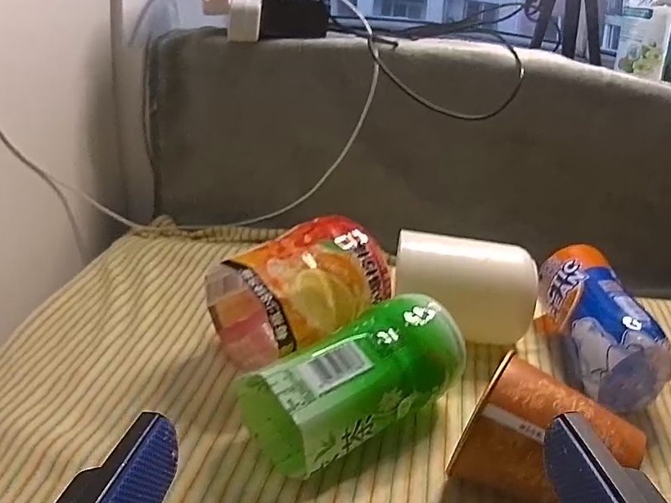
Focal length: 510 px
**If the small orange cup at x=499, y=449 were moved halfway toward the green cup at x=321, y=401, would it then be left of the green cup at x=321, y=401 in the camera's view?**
no

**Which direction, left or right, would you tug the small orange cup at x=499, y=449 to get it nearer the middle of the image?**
left

